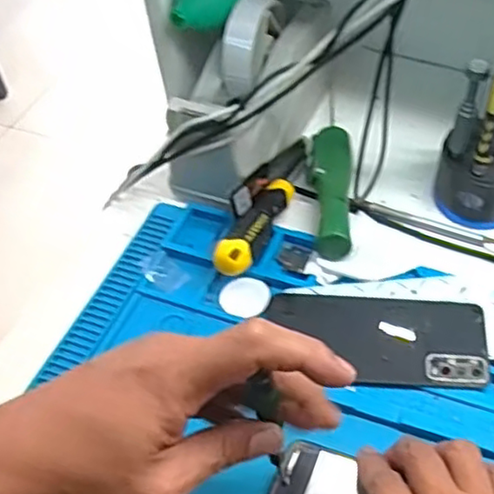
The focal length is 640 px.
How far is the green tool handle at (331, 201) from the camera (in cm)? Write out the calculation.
Edge pixels: (329, 125), (329, 260)
Physical size: about 11.3 cm
Apparent size = 260 - 125 = 135 px
Depth = focal length * physical size / apparent size = 640 * 11.3 / 135 = 53.6 cm
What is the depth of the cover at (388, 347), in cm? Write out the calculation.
Edge pixels: (261, 316), (485, 329)
Physical size: about 16.1 cm
Apparent size = sqrt((485 - 261)^2 + (329 - 316)^2) = 224 px
Depth = focal length * physical size / apparent size = 640 * 16.1 / 224 = 46.0 cm
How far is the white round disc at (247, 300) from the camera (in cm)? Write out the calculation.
Edge pixels: (218, 298), (270, 298)
Physical size: about 4.0 cm
Apparent size = 270 - 218 = 52 px
Depth = focal length * physical size / apparent size = 640 * 4.0 / 52 = 49.2 cm
